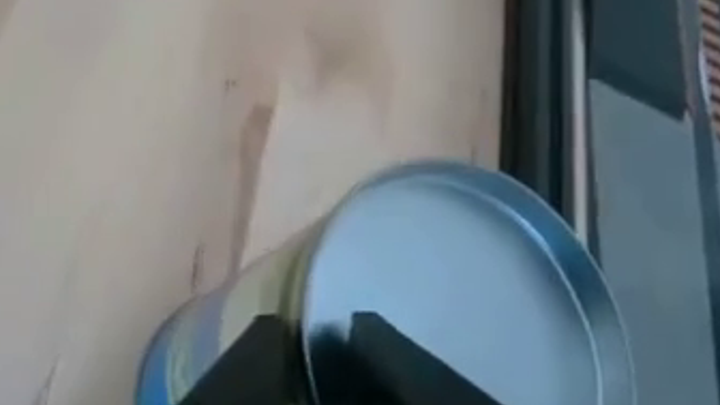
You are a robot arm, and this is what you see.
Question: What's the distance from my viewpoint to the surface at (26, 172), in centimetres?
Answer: Approx. 18.4 centimetres.

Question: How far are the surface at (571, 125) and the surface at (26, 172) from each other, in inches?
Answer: Approx. 8.0 inches.

